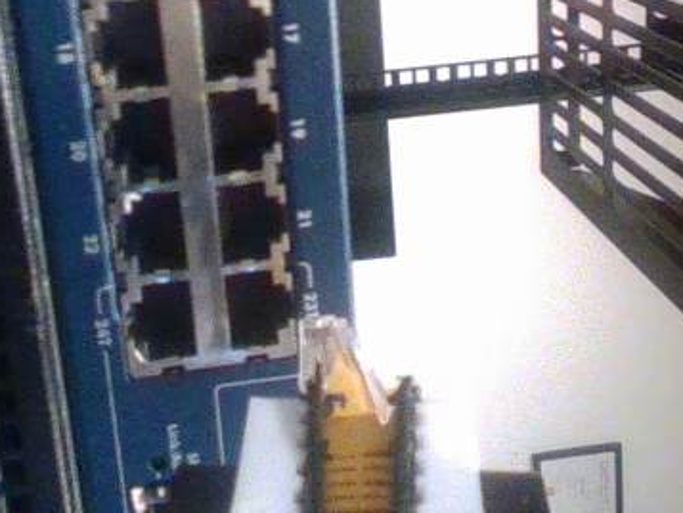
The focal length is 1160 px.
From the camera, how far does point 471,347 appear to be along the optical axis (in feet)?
9.67

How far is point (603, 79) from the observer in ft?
1.65

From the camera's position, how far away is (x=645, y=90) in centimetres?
45.8

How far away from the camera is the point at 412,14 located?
2614mm

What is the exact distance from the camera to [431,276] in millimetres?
2891

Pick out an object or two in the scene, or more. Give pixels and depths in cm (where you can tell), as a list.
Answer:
- silver port block (176, 62): 16.3 cm
- blue switch (44, 100): 16.2 cm
- cable (354, 483)

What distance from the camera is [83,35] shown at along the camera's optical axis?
16.0 cm

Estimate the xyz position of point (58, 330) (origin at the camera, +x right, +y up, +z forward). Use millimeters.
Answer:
(-42, -11, 175)

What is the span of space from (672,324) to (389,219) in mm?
794

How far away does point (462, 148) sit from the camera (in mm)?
2820

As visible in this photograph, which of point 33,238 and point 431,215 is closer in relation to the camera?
point 33,238

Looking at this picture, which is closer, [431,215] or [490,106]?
[490,106]

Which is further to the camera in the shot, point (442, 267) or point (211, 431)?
point (442, 267)

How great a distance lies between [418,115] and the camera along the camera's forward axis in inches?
33.57

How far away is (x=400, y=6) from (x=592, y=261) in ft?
2.69

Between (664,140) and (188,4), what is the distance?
0.32 meters

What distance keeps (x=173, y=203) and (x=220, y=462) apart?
4.4 centimetres

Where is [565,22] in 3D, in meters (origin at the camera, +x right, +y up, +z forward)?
(0.106, 0.111, 0.543)
